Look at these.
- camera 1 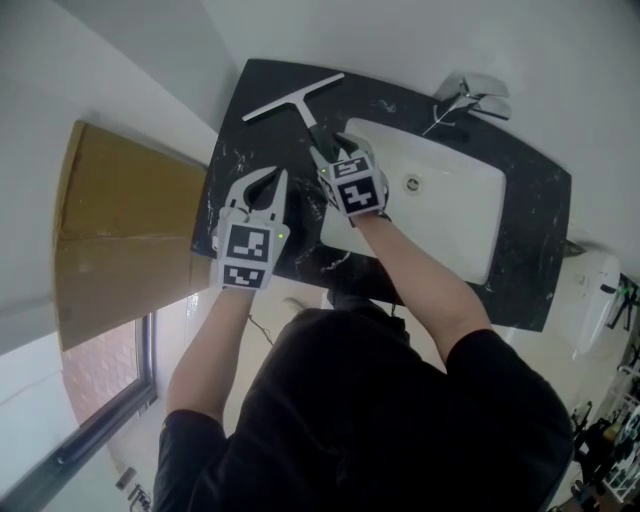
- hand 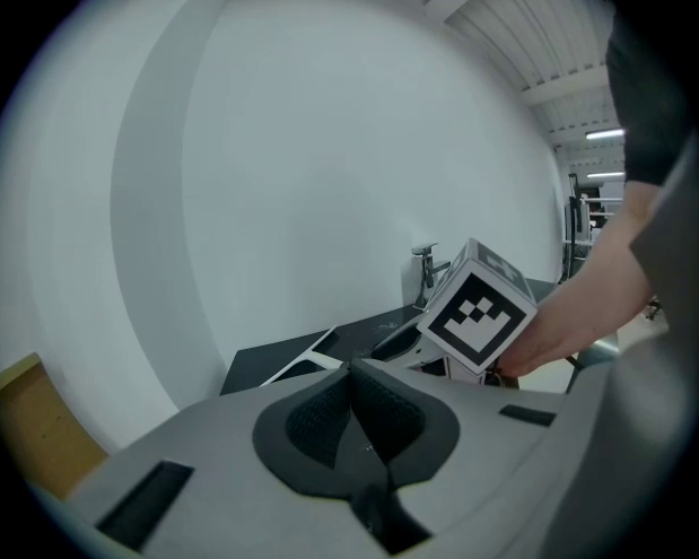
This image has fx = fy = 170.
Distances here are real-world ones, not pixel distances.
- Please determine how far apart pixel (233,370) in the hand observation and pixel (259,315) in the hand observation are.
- about 14.3 cm
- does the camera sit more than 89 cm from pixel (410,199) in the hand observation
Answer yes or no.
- no
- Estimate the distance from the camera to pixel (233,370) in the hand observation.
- about 31.3 cm
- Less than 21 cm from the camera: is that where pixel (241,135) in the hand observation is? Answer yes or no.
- no
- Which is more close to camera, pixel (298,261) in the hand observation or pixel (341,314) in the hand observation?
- pixel (298,261) in the hand observation
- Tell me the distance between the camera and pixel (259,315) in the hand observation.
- about 36.6 cm
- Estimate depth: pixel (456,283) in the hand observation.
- about 11.0 cm
